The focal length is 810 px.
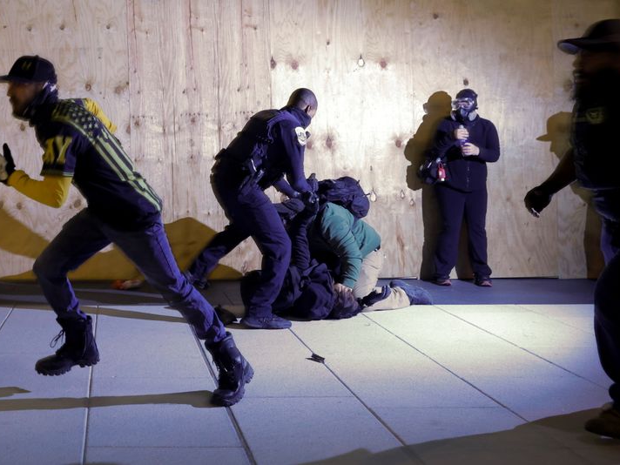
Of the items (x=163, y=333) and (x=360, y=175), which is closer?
(x=163, y=333)

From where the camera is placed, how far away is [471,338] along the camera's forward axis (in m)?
5.51

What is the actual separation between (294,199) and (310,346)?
1.80 m

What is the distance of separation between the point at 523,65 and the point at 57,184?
20.3 feet

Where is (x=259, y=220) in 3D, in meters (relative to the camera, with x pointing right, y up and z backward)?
(-0.35, 0.08, -5.68)

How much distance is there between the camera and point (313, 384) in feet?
13.9

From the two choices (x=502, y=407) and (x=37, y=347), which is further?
(x=37, y=347)

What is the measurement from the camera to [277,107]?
810 centimetres

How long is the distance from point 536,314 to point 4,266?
494cm

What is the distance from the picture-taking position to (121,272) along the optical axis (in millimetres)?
7988

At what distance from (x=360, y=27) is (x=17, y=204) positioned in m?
3.84

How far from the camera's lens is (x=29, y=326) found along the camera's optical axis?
562 cm

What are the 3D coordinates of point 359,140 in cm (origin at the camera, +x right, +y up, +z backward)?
(50, 94, -829)

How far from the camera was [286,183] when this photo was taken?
260 inches

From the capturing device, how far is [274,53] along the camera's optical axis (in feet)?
26.6

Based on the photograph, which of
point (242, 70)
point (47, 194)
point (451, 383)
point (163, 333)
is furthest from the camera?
point (242, 70)

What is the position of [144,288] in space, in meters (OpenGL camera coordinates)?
(-1.55, -0.53, -7.52)

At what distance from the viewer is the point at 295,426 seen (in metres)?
3.54

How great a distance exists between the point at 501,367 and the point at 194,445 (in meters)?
2.12

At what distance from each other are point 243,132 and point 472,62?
3.61m

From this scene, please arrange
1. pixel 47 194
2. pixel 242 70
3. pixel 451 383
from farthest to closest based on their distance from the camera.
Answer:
pixel 242 70 → pixel 451 383 → pixel 47 194

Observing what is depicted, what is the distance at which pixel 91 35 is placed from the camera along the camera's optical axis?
7.74m

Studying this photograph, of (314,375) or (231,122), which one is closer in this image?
(314,375)
